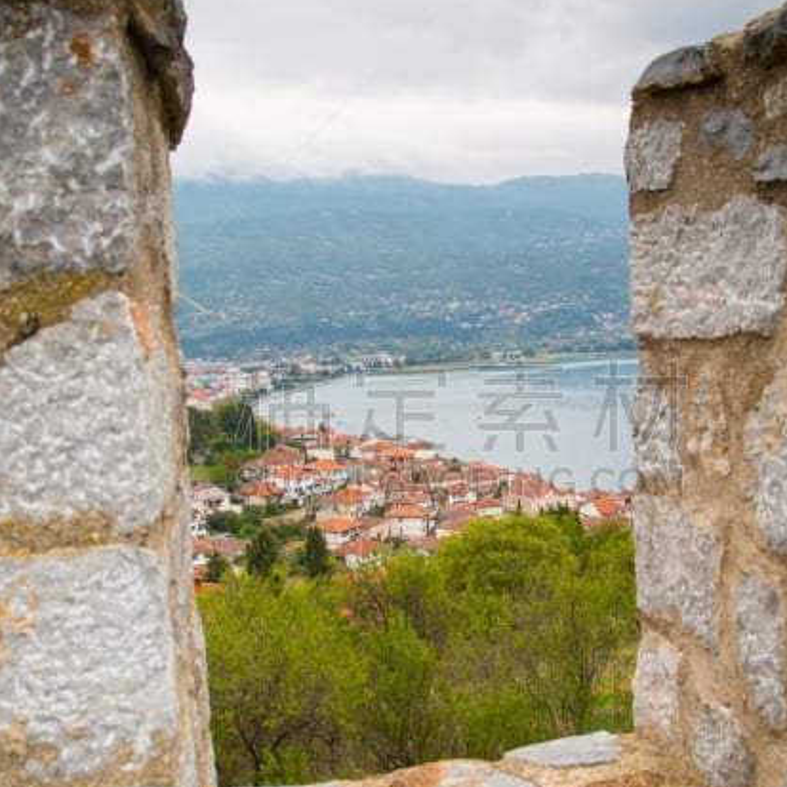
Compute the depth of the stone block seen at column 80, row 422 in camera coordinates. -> About 147.9 centimeters
